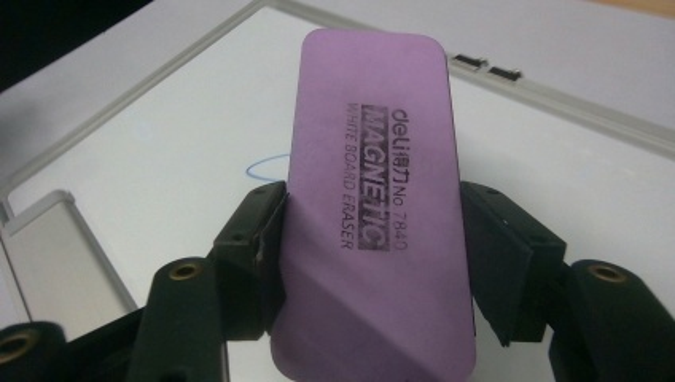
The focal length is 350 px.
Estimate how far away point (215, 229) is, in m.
0.205
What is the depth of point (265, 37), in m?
0.303
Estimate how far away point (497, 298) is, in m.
0.076
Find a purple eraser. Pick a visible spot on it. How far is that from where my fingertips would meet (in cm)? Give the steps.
Where the fingertips would meet: at (364, 211), depth ≈ 11.2 cm
Purple eraser: at (373, 323), depth ≈ 8.0 cm
Forward = object depth - fingertip depth = 8.0 - 11.2 = -3.2 cm
Right of the fingertips ≈ 0.0 cm
Down from the fingertips ≈ 2.4 cm
Straight-line distance = sqrt(forward^2 + right^2 + down^2) = sqrt((-3.2)^2 + 0.0^2 + 2.4^2) = 4.0 cm
